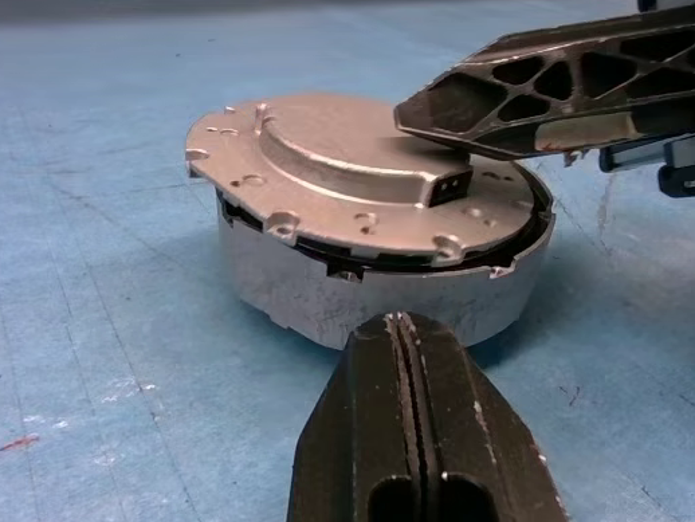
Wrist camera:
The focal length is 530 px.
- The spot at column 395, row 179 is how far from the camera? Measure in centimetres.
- 11.3 centimetres
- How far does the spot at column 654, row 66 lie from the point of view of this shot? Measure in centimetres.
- 10.7 centimetres
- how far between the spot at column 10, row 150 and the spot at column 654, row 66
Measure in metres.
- 0.228 metres
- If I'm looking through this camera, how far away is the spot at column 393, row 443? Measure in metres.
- 0.063 metres
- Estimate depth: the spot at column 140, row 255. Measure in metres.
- 0.165 metres
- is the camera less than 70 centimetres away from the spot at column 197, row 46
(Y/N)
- Y
